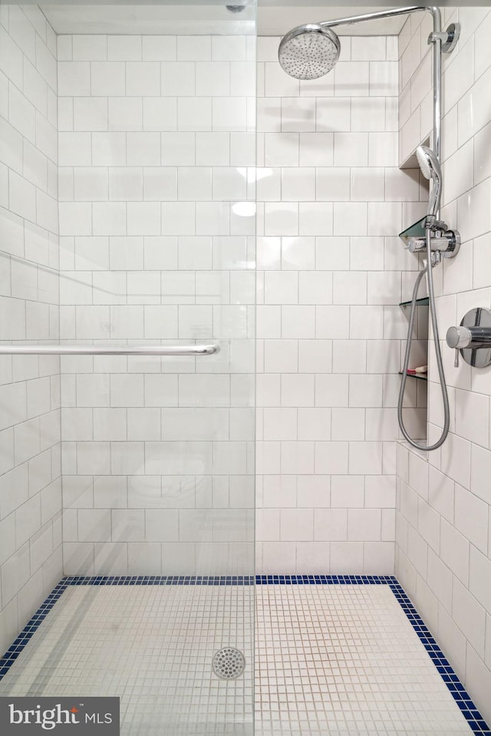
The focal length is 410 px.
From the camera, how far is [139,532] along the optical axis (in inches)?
39.8

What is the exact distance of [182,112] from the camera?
97cm

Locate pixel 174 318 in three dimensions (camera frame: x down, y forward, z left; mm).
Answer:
(-118, 991, 171)

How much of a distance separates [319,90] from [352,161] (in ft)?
1.14

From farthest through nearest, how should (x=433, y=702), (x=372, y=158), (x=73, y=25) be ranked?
(x=372, y=158) → (x=433, y=702) → (x=73, y=25)

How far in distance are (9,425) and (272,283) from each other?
1287 mm

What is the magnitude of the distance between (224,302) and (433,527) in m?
1.23

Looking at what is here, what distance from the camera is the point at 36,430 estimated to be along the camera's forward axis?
1.00 metres

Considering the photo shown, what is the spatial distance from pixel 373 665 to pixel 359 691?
13 centimetres

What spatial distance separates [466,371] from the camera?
1.35 meters

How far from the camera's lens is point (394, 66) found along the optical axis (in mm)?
1885

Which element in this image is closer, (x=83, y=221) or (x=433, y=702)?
(x=83, y=221)

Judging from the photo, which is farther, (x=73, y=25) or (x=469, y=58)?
(x=469, y=58)

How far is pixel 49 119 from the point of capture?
0.96m

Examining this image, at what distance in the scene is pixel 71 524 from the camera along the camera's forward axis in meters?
1.00

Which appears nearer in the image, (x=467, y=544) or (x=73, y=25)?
(x=73, y=25)

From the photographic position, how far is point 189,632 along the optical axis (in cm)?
99

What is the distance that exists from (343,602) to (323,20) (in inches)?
98.5

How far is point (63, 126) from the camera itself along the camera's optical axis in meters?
0.95

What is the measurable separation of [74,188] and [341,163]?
4.50 ft

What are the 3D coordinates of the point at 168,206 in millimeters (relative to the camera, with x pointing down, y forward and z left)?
(-383, 976, 183)

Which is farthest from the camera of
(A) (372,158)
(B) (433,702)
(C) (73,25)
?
(A) (372,158)

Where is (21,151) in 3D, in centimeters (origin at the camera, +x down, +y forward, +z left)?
(-50, 96, 52)
